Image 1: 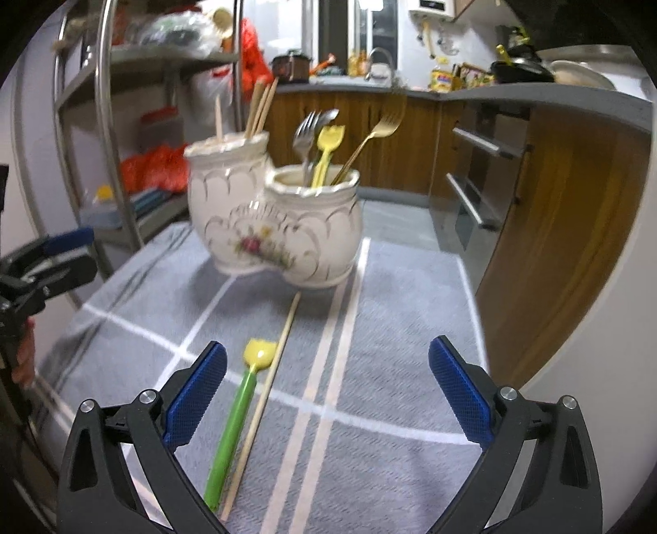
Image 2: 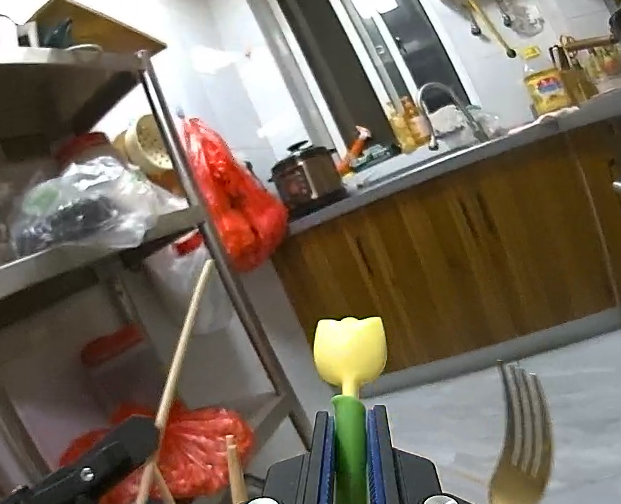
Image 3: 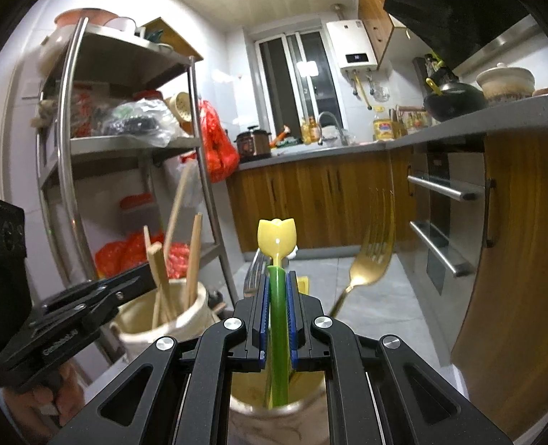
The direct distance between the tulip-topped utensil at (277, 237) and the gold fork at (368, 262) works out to 0.060 m.
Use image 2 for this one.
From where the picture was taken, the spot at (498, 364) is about 1.473 m away.
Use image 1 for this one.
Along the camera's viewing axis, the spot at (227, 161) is 0.180 m out.
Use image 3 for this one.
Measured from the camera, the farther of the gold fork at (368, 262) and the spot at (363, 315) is the spot at (363, 315).
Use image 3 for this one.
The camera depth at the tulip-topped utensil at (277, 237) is 0.140 m.
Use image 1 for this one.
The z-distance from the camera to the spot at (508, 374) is 0.398 m.
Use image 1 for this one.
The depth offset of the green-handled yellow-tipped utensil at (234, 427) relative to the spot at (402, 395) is -0.024 m.
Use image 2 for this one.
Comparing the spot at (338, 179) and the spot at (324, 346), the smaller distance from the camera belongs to the spot at (324, 346).
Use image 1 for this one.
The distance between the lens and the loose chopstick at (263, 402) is 0.147 m.
